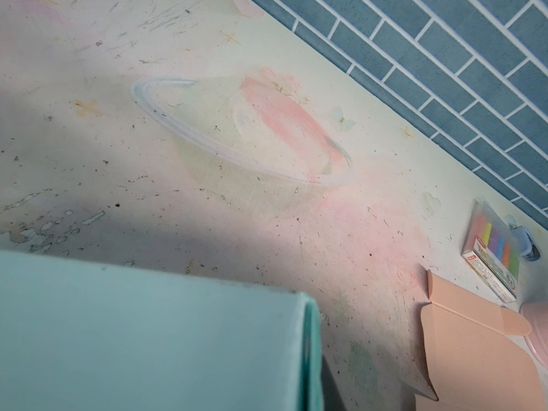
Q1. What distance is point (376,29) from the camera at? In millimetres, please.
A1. 450 mm

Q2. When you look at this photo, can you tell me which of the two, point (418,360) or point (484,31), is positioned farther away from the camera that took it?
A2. point (484,31)

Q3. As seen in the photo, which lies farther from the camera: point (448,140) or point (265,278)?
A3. point (448,140)

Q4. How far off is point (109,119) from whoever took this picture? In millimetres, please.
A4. 272 mm

